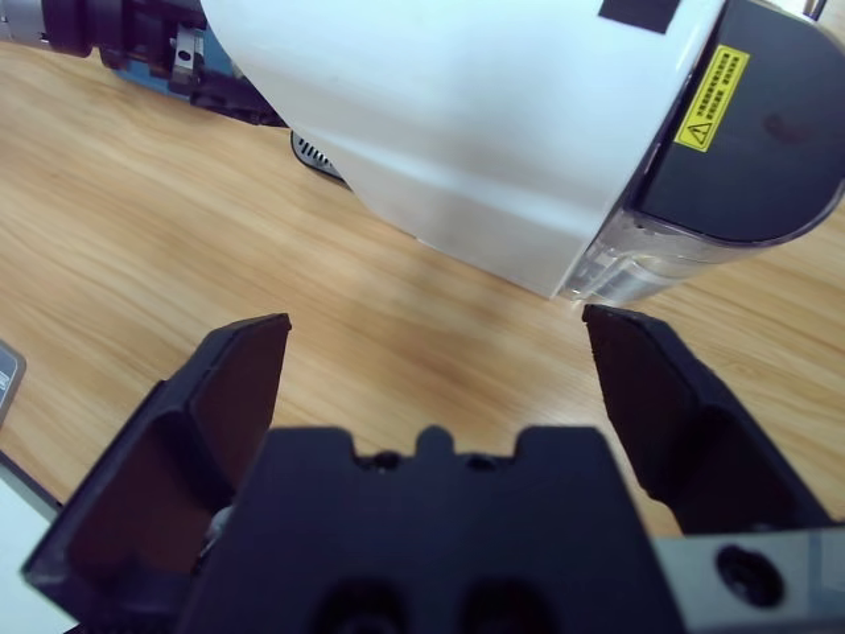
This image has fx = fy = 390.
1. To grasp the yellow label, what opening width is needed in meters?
0.013 metres
